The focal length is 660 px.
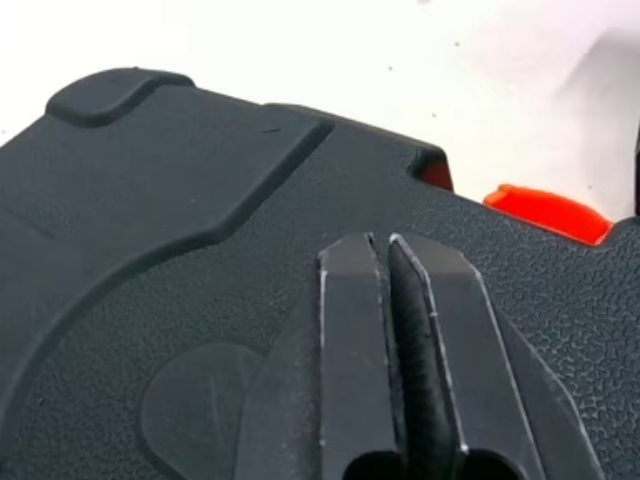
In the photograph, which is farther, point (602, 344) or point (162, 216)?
point (162, 216)

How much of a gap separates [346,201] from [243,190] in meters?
0.02

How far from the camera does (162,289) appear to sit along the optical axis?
0.13 meters

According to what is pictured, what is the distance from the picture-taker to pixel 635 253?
0.12 metres

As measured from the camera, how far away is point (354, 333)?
2.59 inches

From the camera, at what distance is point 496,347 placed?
6.6 cm

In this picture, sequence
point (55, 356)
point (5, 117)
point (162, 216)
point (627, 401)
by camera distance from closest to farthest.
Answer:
1. point (627, 401)
2. point (55, 356)
3. point (162, 216)
4. point (5, 117)

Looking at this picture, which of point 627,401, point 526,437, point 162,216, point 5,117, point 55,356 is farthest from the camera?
point 5,117

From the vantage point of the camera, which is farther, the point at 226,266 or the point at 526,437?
the point at 226,266

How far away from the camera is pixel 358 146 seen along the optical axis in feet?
0.48

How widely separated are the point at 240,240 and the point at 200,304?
0.70 inches

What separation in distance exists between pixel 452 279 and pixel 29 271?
0.333 ft

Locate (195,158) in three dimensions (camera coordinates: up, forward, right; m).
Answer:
(0.019, 0.158, -0.029)

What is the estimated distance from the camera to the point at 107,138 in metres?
0.18

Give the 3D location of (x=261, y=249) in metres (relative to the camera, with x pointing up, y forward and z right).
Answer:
(-0.002, 0.130, -0.011)

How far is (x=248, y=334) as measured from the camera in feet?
0.37

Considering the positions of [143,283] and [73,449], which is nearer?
[73,449]

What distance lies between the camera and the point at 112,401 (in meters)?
0.11

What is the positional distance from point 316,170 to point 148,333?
2.01 inches

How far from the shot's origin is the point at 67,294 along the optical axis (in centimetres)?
13.1

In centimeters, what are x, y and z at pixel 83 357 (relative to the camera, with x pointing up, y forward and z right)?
(-2.1, 11.7, -4.2)

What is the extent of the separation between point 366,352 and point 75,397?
67mm
